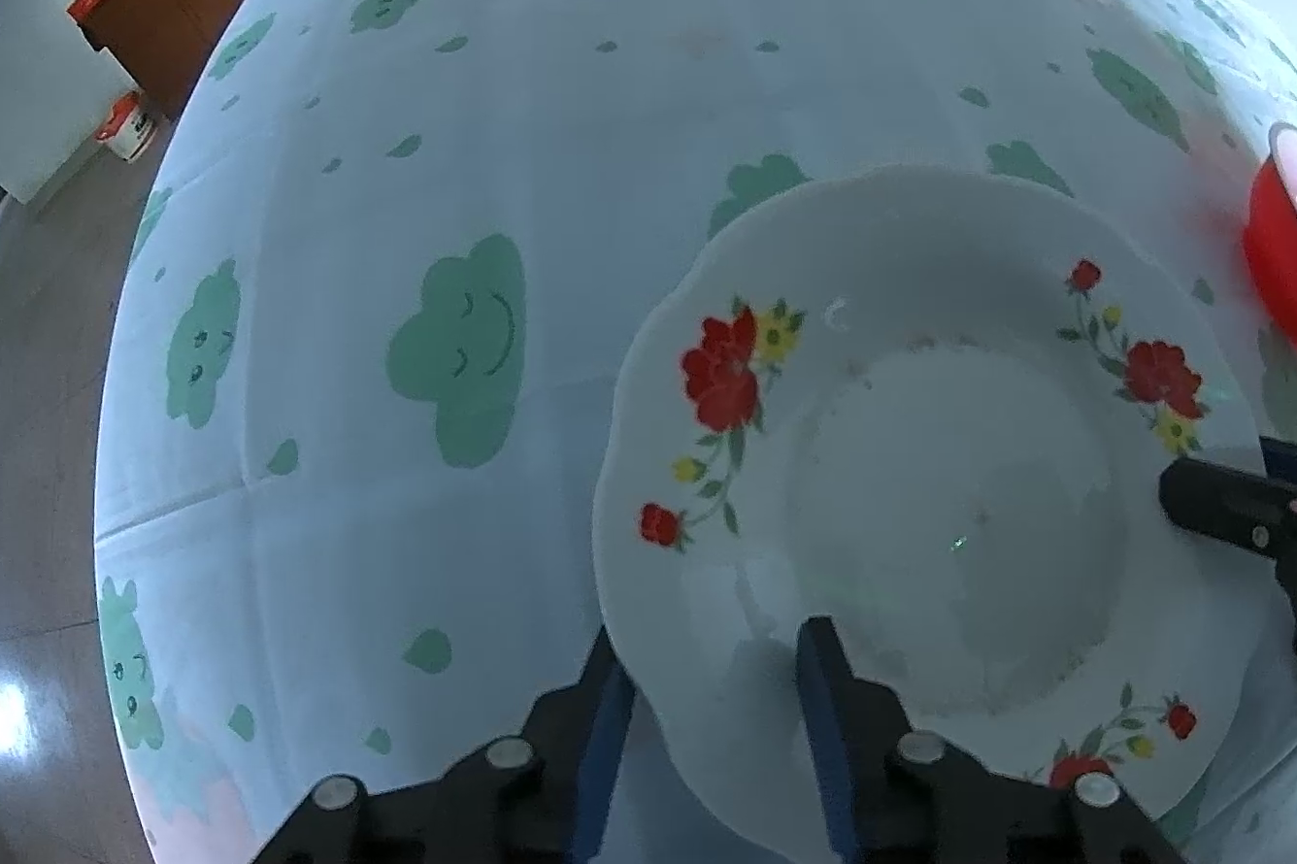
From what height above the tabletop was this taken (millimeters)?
141 millimeters.
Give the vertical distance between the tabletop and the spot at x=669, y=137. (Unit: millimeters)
0 millimeters.
